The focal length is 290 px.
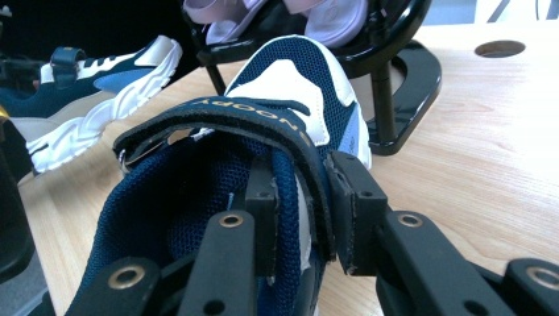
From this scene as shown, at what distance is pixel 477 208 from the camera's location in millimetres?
204

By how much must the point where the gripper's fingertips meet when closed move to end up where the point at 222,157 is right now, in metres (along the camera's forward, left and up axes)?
(0.002, 0.031, 0.009)

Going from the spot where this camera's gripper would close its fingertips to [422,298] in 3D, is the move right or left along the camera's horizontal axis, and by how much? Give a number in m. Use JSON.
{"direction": "right", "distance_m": 0.017}

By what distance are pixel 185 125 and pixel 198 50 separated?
1.015ft

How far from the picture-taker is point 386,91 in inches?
9.30

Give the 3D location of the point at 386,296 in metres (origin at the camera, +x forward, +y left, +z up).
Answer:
(0.067, -0.026, -0.033)

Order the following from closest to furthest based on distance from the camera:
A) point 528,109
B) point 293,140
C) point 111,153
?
1. point 293,140
2. point 528,109
3. point 111,153

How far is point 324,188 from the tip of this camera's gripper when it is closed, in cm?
2.4

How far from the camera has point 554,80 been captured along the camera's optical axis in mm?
280

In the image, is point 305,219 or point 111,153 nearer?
point 305,219

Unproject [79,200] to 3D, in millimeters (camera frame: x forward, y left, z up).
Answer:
(374, 262, -56)

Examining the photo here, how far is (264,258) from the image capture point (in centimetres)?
7.6

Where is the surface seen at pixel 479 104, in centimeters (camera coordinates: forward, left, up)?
(28.5, -20.2, 5.4)

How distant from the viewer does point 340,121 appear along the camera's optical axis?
150 millimetres

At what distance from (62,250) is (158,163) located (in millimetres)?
304

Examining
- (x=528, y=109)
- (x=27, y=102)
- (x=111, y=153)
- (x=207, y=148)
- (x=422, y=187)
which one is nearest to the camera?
(x=207, y=148)

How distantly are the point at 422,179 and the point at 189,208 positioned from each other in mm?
199

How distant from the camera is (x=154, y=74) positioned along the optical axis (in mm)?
340

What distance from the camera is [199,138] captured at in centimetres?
11.0

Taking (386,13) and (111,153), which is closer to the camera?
(386,13)

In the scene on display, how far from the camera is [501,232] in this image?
7.35 inches

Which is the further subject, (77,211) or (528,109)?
(77,211)

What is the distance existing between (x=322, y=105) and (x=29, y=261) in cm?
45.6

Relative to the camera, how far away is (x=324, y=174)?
9.5 centimetres

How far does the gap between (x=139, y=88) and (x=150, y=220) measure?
0.285m

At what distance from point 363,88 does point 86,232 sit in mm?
374

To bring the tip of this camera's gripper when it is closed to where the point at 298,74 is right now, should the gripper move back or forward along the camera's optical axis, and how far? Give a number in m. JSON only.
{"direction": "forward", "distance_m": 0.045}
